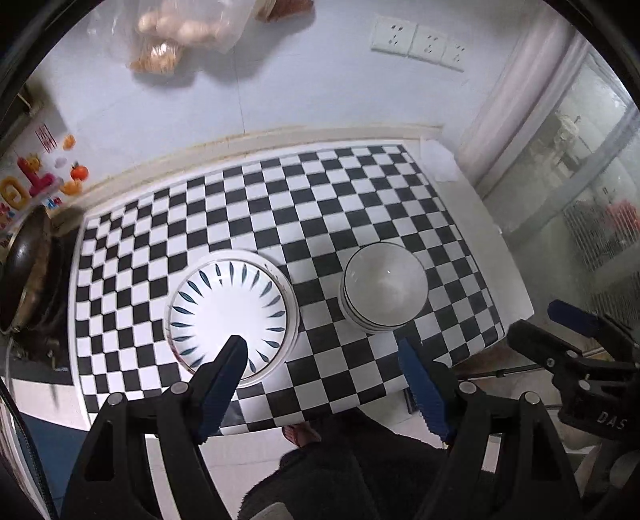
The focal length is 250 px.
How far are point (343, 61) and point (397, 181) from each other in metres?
0.29

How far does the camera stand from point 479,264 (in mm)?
439

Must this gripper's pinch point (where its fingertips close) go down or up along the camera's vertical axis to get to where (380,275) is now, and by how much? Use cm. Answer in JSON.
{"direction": "up", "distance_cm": 2.8}

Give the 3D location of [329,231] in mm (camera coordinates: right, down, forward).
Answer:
(14, -70, 433)

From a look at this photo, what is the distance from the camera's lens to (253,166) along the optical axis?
48.2 centimetres

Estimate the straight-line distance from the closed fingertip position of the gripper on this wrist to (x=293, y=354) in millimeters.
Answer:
241

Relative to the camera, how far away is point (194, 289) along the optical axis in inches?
13.45

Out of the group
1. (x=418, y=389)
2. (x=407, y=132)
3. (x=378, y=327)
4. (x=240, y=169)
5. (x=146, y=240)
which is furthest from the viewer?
(x=407, y=132)

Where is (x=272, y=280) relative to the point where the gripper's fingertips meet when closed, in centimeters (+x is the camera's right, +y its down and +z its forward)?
(-7.0, -2.1, 21.5)

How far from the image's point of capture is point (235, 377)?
0.10 meters

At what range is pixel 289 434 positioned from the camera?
34.94 inches

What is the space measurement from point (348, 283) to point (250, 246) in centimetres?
19.8

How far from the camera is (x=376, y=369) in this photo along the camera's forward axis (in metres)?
0.35

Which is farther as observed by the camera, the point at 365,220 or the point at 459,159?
the point at 459,159

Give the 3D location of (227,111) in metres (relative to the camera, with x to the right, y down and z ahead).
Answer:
(-0.190, -0.324, 0.395)

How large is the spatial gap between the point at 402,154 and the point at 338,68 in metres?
0.27

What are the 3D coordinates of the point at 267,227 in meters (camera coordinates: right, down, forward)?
(-0.095, -0.078, 0.427)

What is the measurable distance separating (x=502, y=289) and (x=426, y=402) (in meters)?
0.49

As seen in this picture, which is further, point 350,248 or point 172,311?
point 350,248

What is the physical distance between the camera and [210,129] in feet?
1.39

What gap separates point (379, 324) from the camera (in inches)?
11.26

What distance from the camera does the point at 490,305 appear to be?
1.330 feet

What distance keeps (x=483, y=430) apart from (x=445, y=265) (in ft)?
1.41

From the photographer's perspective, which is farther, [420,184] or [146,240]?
[420,184]

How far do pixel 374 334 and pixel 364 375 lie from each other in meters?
0.07

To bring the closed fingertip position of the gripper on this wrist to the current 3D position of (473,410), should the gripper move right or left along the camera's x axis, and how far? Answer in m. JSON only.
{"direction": "right", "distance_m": 0.049}

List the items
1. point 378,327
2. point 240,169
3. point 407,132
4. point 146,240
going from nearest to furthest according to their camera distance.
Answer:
1. point 378,327
2. point 146,240
3. point 240,169
4. point 407,132
